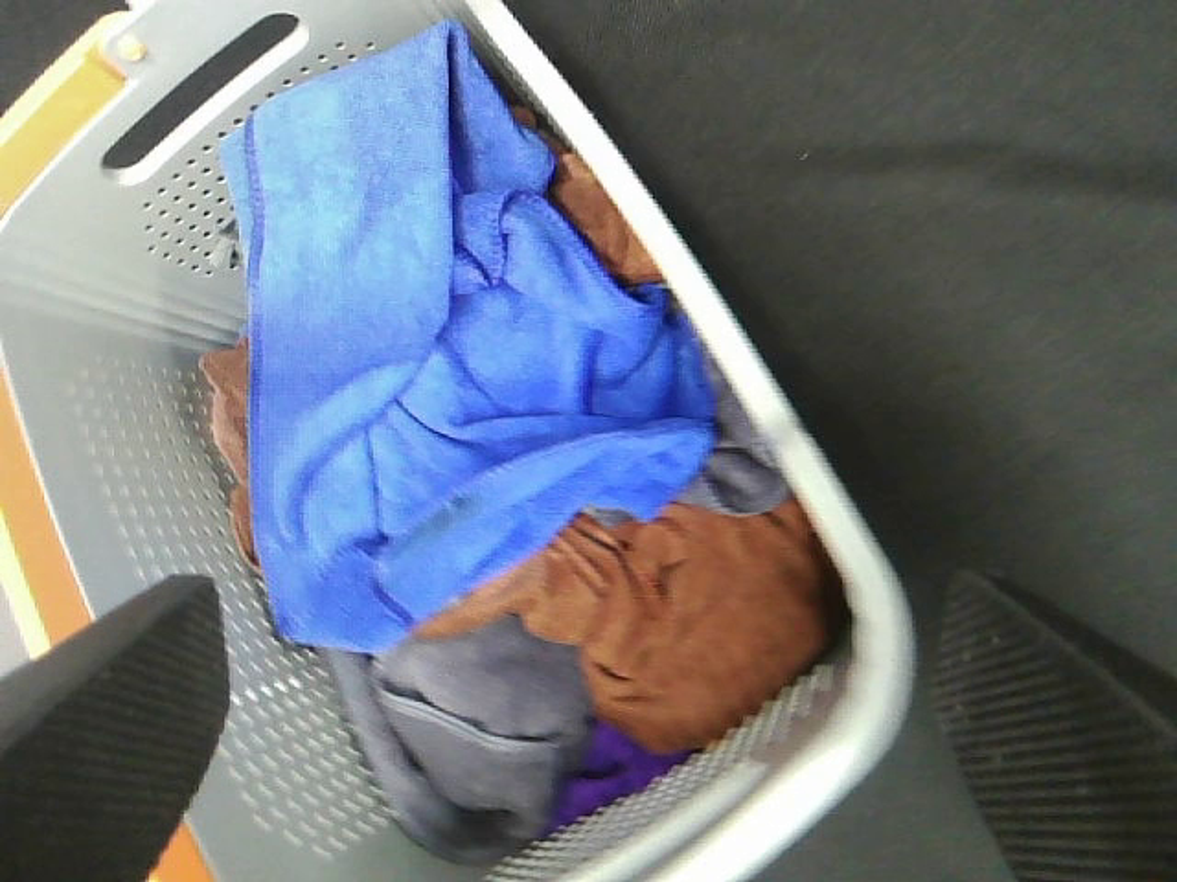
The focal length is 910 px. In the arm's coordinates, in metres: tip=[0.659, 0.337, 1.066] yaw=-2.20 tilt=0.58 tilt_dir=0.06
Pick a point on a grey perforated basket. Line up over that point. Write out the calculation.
Grey perforated basket: at (810, 489)
Where the gripper would land: (839, 519)
Error right in the image ≈ 0.008 m (as if seen from straight overhead; perspective puts the point's pixel left of the landing spot)
Error up in the image ≈ 0.017 m
Image right, in the arm's axes = (cos(yaw), sin(yaw)) = (cos(-2.20), sin(-2.20)) = (-0.589, -0.808)
Image up, in the arm's axes = (-sin(yaw), cos(yaw)) = (0.808, -0.589)
Move = error right * image right + error up * image up = 0.008 * (-0.589, -0.808) + 0.017 * (0.808, -0.589) = (0.009, -0.016) m
New position = tip + move = (0.659, 0.337) + (0.009, -0.016) = (0.668, 0.321) m
Length of the move = sqrt(0.009^2 + (-0.016)^2) = 0.018 m
Lined up before moving (within 0.02 m)? 0.018 < 0.02, so yes
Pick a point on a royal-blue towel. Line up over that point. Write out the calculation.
Royal-blue towel: at (431, 350)
Where the gripper would land: (839, 519)
Error right in the image ≈ -0.174 m
Error up in the image ≈ 0.075 m
Image right, in the arm's axes = (cos(yaw), sin(yaw)) = (cos(-2.20), sin(-2.20)) = (-0.589, -0.808)
Image up, in the arm's axes = (-sin(yaw), cos(yaw)) = (0.808, -0.589)
Move = error right * image right + error up * image up = -0.174 * (-0.589, -0.808) + 0.075 * (0.808, -0.589) = (0.163, 0.096) m
New position = tip + move = (0.659, 0.337) + (0.163, 0.096) = (0.822, 0.433) m
Length of the move = sqrt(0.163^2 + 0.096^2) = 0.189 m
Lined up before moving (within 0.02 m)? 0.189 >= 0.02, so no
